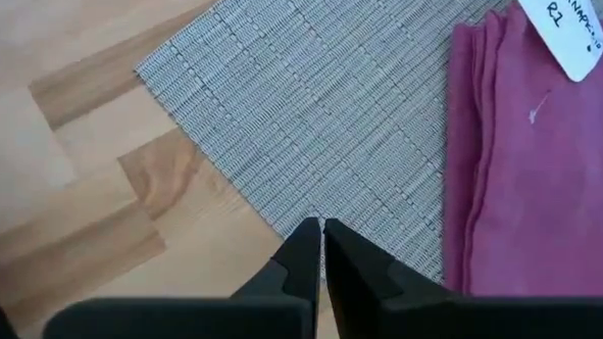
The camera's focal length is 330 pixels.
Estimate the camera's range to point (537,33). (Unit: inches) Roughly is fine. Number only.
6

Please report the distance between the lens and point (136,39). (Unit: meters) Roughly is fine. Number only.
0.15

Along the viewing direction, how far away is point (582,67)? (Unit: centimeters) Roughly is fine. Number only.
16

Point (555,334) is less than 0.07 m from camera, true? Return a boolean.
True

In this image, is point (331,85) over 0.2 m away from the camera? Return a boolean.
False

